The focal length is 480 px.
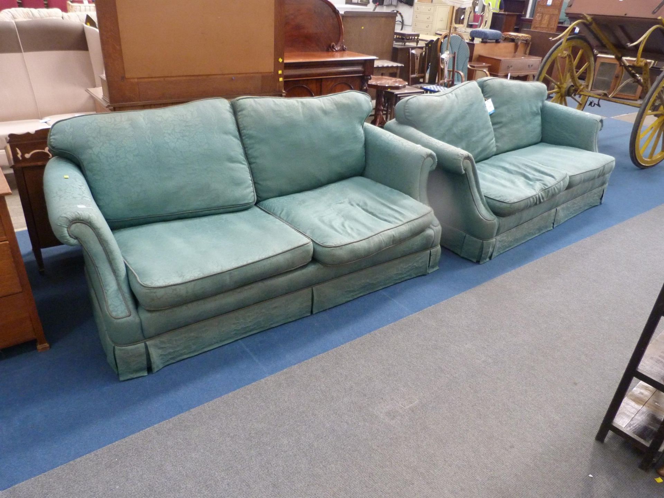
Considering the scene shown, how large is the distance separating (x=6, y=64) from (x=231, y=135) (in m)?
2.01

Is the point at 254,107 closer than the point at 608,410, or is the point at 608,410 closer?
the point at 608,410

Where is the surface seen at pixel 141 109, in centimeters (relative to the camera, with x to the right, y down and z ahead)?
(-85, -62, 216)

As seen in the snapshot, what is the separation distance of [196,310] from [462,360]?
1.11 m

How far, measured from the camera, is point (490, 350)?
2090 mm

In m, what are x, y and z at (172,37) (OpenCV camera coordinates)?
(-0.74, -0.98, 2.23)

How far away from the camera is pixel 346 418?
1718 mm

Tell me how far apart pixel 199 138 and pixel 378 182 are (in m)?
1.00

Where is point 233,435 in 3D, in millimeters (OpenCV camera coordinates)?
(-331, 628, 1627)

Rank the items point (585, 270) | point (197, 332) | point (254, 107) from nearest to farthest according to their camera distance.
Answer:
point (197, 332) → point (254, 107) → point (585, 270)

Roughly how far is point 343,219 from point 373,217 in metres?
0.15

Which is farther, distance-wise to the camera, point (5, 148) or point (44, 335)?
point (5, 148)

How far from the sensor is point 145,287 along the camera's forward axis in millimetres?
1670

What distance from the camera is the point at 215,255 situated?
187 centimetres

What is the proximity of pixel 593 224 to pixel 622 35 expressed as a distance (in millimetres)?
2241

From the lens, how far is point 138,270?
174 centimetres

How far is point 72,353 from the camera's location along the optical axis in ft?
6.31

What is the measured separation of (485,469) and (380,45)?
195 inches

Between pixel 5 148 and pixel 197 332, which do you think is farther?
pixel 5 148

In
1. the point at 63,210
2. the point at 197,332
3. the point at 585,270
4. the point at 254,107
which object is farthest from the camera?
the point at 585,270

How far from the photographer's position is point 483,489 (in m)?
1.50

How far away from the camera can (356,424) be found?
170 cm

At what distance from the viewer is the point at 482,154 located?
123 inches
